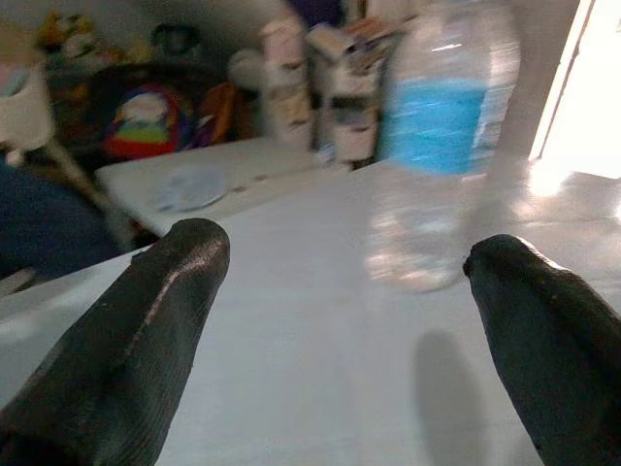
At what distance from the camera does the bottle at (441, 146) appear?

216 mm.

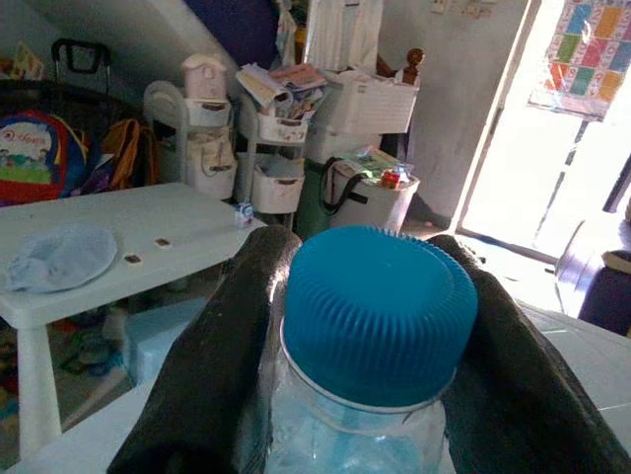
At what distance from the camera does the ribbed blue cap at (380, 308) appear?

59 mm.

